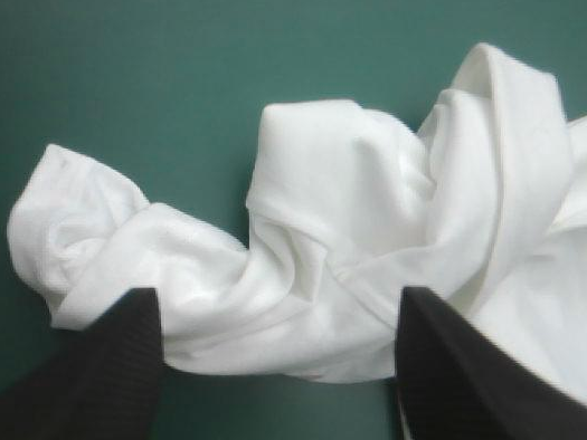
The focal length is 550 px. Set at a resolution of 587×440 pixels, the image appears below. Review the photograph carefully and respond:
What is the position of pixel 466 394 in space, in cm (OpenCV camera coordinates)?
(2.5, 2.6, 8.5)

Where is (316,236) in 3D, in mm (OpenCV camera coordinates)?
(8, 6, 193)

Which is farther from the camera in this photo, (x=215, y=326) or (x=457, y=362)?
(x=215, y=326)

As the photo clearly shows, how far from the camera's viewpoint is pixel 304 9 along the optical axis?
26.3 cm

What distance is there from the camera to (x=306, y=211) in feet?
0.64

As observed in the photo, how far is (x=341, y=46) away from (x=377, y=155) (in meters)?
0.10

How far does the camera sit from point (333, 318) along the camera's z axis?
7.54 inches

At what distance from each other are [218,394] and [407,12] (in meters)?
0.20

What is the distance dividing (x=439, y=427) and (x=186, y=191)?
0.16m

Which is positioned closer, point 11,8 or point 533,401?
point 533,401

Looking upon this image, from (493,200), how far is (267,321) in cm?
8.9

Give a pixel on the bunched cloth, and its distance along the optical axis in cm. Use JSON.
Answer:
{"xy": [316, 242], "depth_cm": 19.3}

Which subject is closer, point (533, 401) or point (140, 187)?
point (533, 401)

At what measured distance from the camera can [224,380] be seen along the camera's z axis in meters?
0.22

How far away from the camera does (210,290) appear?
18.4 cm

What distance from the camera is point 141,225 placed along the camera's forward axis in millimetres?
185

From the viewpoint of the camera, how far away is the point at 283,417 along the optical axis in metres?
0.23

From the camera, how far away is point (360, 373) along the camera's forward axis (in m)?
0.21
